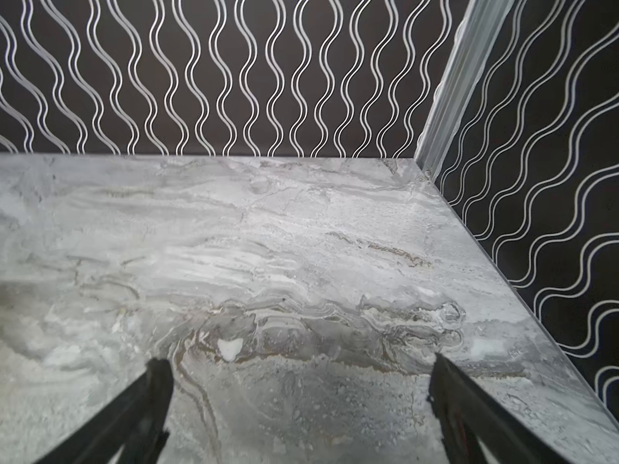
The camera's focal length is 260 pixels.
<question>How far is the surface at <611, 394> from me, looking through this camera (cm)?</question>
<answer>26.0 cm.</answer>
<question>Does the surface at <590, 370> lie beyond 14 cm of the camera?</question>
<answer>Yep.</answer>
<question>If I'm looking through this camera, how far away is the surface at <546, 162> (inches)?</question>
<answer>12.2 in.</answer>
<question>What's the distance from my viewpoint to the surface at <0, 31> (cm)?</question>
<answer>33.4 cm.</answer>
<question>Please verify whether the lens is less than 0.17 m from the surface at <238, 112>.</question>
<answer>Nope.</answer>
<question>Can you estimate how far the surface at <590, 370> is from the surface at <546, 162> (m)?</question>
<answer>0.213 m.</answer>
